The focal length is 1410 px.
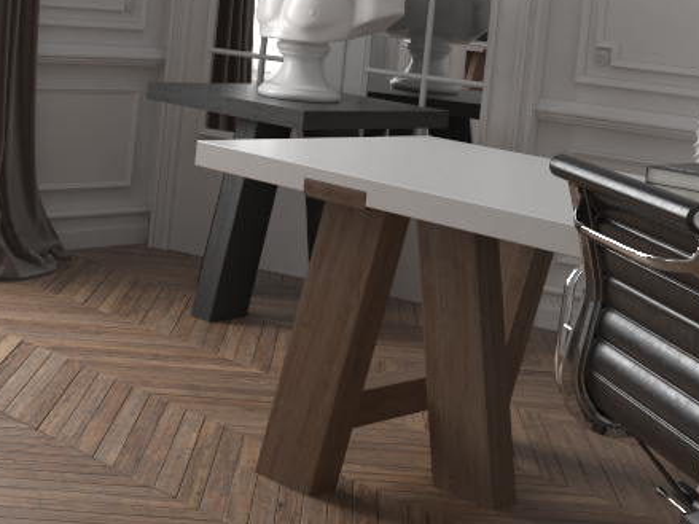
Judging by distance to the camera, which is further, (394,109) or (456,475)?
(394,109)

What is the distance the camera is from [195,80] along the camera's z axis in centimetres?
567

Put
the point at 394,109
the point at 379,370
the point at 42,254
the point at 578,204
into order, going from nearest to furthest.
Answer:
1. the point at 578,204
2. the point at 379,370
3. the point at 394,109
4. the point at 42,254

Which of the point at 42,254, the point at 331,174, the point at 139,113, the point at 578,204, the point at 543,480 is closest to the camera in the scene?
the point at 578,204

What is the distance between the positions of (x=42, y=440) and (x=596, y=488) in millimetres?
1343

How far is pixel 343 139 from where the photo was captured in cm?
371

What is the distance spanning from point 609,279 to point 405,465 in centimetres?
141

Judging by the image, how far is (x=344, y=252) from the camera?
10.4ft

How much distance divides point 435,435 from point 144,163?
2.74 metres

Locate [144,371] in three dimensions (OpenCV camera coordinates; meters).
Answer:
(-0.59, 0.31, 4.10)

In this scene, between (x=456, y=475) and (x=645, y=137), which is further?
(x=645, y=137)

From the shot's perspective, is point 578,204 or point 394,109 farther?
point 394,109

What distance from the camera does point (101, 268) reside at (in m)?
5.34

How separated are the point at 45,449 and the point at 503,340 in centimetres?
111

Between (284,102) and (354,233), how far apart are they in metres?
1.53

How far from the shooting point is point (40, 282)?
16.4 ft

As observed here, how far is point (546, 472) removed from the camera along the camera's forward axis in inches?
145

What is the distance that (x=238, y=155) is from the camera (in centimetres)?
327

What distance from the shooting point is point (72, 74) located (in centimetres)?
546

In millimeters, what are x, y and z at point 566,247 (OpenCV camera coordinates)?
(405, -30, 2710)

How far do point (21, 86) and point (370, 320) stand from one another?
244 cm

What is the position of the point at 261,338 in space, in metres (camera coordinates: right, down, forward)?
(-0.28, 0.24, 4.61)

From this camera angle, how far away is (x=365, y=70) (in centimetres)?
533
